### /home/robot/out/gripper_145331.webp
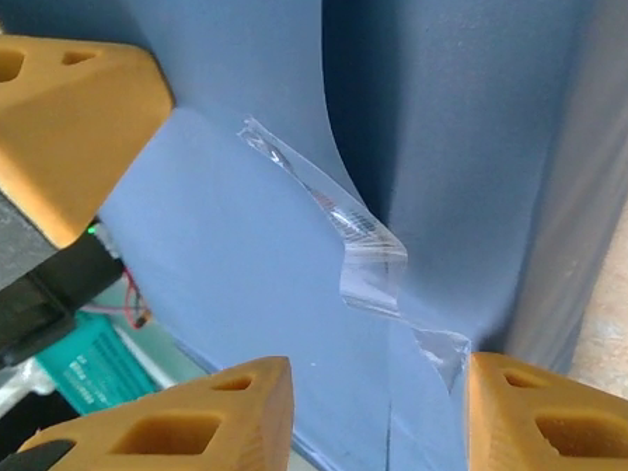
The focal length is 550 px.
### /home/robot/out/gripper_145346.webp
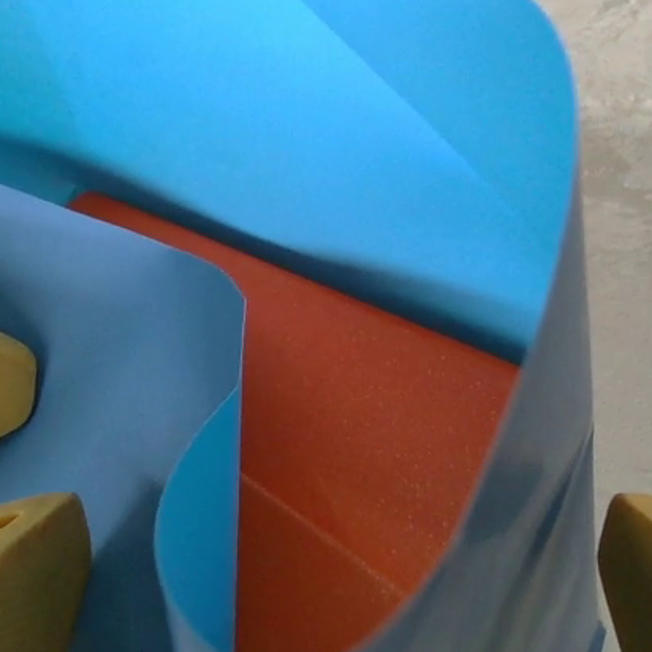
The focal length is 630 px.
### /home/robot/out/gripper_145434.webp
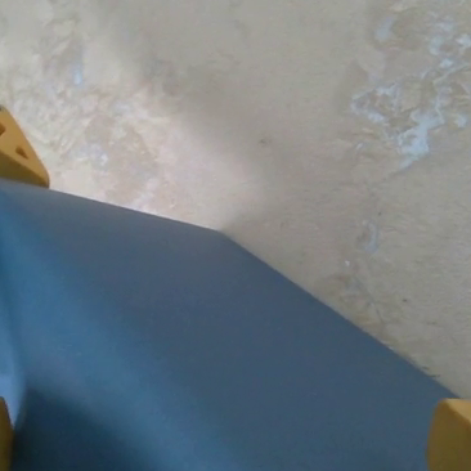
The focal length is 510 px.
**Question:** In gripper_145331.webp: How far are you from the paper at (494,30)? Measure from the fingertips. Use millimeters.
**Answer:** 63

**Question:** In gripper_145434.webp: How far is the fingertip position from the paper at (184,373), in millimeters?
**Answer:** 12

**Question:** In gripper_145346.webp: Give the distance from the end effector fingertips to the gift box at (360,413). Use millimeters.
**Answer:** 17

